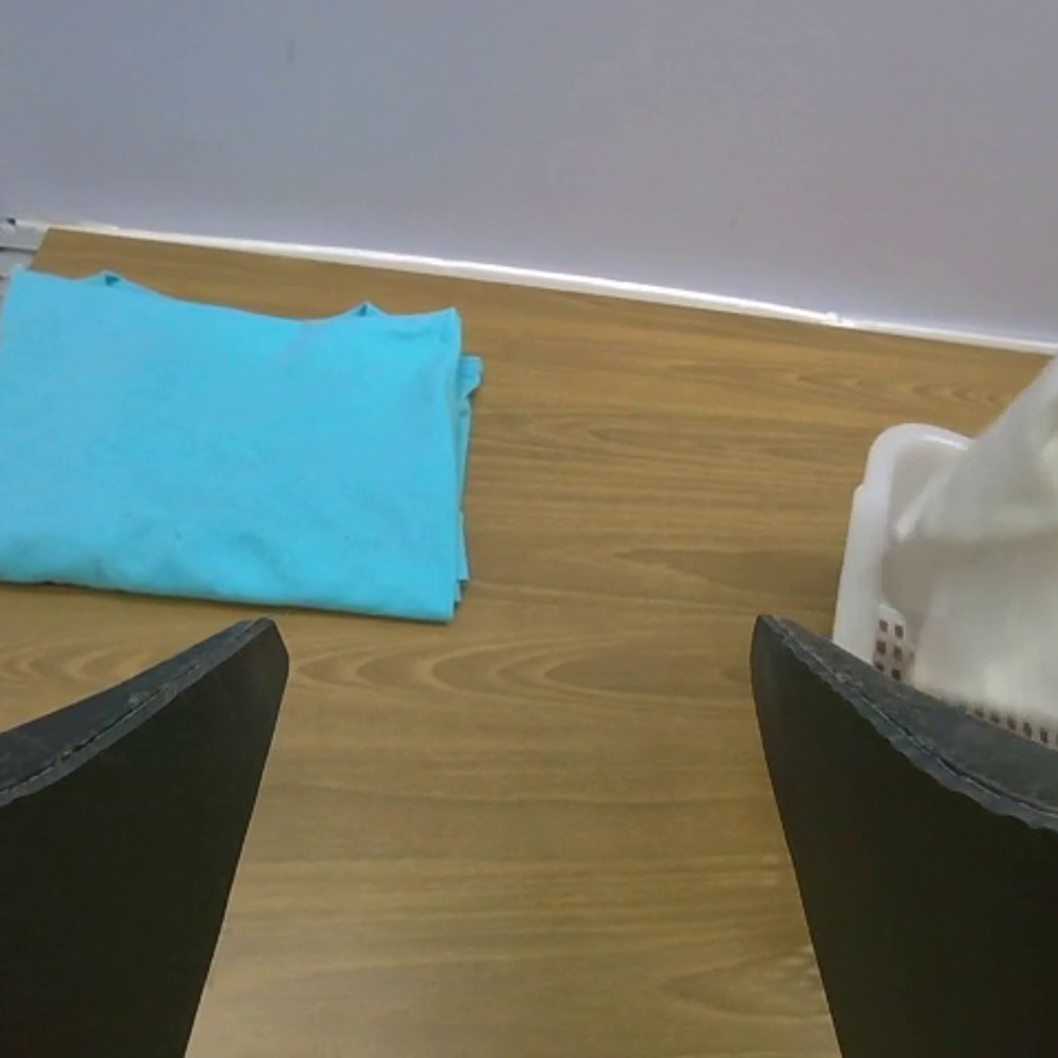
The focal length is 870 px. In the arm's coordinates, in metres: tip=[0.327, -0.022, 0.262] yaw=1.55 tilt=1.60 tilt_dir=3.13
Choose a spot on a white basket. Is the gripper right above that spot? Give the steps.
White basket: at (909, 452)
Where the gripper would land: (419, 988)
Offset right in the picture ≈ 0.214 m
Offset up in the picture ≈ 0.229 m
Picture right, in the arm's axes = (cos(yaw), sin(yaw)) = (cos(1.55), sin(1.55)) = (0.021, 1.000)
Picture up, in the arm's axes = (-sin(yaw), cos(yaw)) = (-1.000, 0.021)
Move = offset right · picture right + offset up · picture up = 0.214 · (0.021, 1.000) + 0.229 · (-1.000, 0.021) = (-0.225, 0.219) m
Goal = tip + move = (0.327, -0.022) + (-0.225, 0.219) = (0.102, 0.197) m
Distance to move = √((-0.225)² + 0.219²) = 0.314 m
Lined up (within 0.02 m)? 0.314 ≥ 0.02, so no
